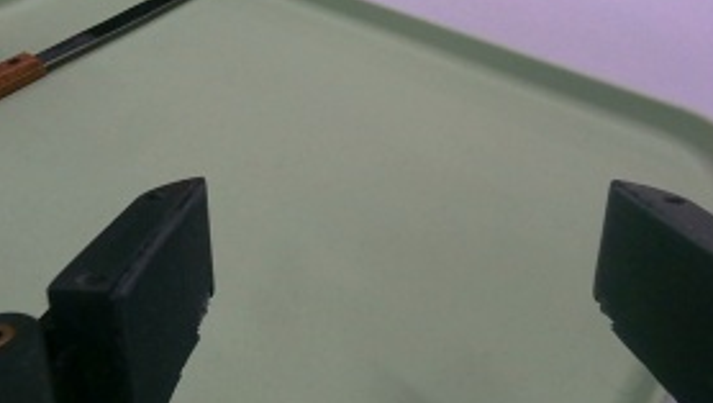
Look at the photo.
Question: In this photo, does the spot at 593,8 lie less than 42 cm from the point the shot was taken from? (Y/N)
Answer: Y

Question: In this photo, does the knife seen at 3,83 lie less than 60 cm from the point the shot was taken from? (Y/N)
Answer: Y

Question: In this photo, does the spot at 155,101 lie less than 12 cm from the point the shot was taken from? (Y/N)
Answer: N

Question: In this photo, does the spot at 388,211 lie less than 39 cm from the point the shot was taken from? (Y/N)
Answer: Y

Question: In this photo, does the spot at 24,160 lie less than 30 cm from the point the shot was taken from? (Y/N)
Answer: Y

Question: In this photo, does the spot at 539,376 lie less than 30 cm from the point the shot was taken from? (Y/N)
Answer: Y

